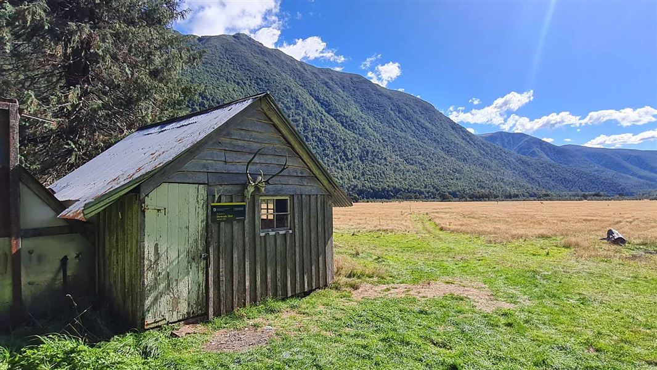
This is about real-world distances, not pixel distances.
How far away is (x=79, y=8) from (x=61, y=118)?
4.74m

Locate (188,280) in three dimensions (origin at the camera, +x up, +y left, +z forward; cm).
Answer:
(-193, 284, 686)

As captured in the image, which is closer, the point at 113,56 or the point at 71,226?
the point at 71,226

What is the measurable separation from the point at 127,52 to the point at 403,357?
16174 mm

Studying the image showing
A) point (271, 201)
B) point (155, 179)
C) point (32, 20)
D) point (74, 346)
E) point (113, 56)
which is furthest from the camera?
point (113, 56)

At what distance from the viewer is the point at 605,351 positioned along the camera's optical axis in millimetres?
6105

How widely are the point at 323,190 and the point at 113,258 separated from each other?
539 cm

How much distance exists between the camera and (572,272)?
13.0 metres

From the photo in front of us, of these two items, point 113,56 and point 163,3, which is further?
point 163,3

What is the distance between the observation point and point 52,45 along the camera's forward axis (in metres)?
12.9

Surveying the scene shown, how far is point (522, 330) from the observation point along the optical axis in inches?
277

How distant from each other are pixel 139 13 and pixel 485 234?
84.9 feet

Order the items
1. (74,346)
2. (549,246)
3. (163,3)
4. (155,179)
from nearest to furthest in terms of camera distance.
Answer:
(74,346) → (155,179) → (163,3) → (549,246)

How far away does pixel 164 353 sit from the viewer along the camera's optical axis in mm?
5543

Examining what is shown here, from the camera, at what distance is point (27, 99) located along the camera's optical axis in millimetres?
11891

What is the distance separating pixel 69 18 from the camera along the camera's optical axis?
45.3ft

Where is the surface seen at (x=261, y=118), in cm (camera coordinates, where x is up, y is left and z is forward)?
(165, 167, 835)

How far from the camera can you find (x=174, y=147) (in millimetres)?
7160

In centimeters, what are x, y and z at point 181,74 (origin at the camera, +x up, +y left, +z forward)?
(632, 840, 1933)

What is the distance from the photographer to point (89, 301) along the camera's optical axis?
6918mm

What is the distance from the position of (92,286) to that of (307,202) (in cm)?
529

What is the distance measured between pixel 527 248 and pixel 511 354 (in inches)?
640

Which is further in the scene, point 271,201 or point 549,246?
point 549,246
